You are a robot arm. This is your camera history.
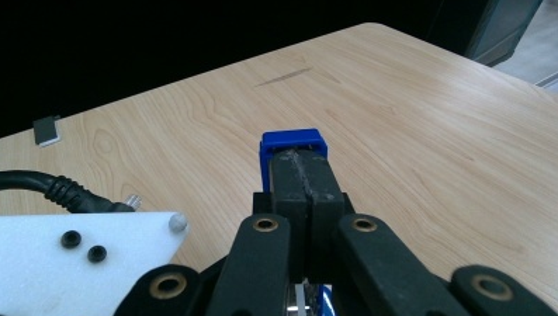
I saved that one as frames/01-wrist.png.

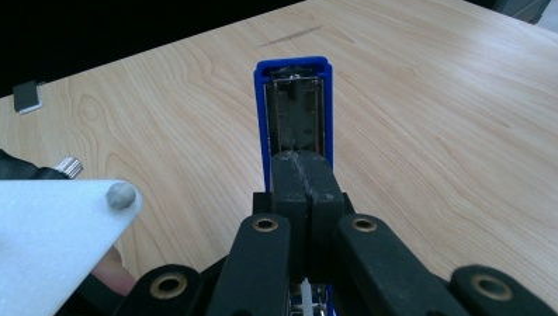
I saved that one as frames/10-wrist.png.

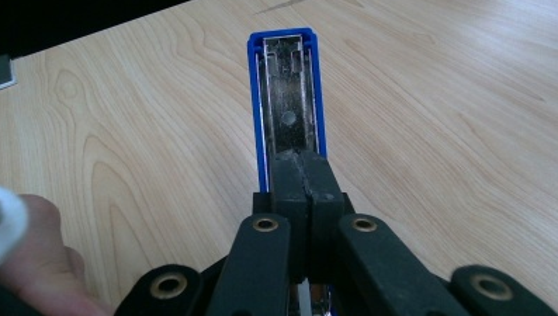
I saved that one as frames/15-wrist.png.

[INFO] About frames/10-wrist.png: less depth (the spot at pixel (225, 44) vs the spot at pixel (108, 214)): the spot at pixel (108, 214)
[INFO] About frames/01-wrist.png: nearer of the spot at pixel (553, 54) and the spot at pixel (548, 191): the spot at pixel (548, 191)
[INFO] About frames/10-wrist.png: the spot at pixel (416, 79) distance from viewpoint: 297 millimetres
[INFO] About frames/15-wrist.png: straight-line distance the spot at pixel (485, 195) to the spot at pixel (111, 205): 217 millimetres
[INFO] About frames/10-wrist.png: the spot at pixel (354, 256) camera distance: 62 millimetres
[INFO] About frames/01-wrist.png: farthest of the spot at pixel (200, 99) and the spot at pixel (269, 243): the spot at pixel (200, 99)
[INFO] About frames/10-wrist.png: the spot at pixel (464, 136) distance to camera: 245 millimetres
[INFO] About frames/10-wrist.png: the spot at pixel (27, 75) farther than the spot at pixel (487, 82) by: 103 millimetres
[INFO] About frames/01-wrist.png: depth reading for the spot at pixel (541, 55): 1709 millimetres
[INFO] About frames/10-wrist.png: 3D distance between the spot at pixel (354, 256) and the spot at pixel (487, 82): 305 millimetres
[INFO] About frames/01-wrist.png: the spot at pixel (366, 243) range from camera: 65 millimetres
